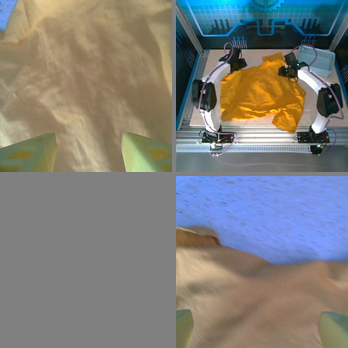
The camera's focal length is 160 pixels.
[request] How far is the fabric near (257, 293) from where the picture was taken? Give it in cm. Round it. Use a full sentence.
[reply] The fabric near (257, 293) lies at roughly 21 cm from the camera.
